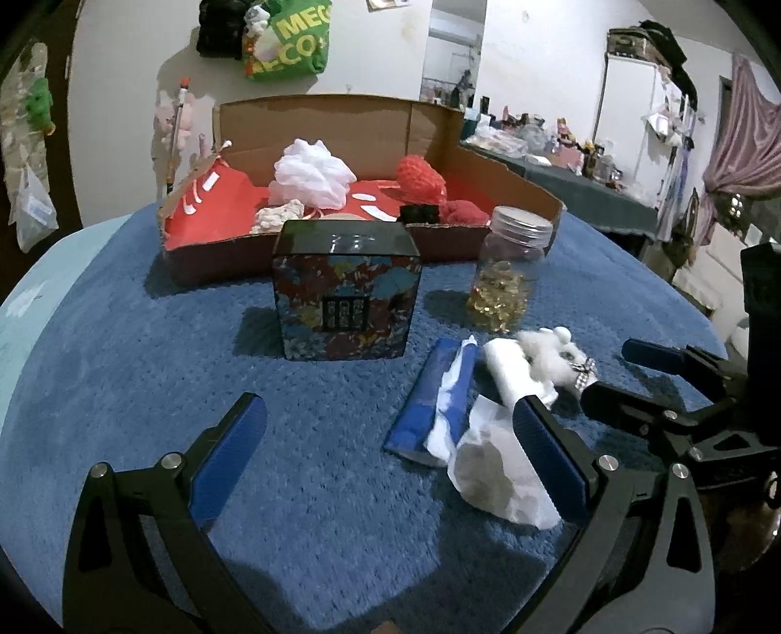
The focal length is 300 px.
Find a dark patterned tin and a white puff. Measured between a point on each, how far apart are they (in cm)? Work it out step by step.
Dark patterned tin: pixel (347, 293), depth ≈ 13.6 cm
White puff: pixel (313, 173), depth ≈ 28.3 cm
Difference across the image ≈ 14.7 cm
Depth difference = 28.3 - 13.6 = 14.7 cm
Distance = √(difference across the image² + depth difference²) = √(14.7² + 14.7²) = 20.8 cm
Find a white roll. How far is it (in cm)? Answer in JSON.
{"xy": [510, 371], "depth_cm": 14.5}
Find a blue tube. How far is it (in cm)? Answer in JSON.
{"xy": [430, 395], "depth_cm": 13.4}
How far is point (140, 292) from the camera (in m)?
0.182
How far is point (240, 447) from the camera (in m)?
0.082
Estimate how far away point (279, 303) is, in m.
0.134
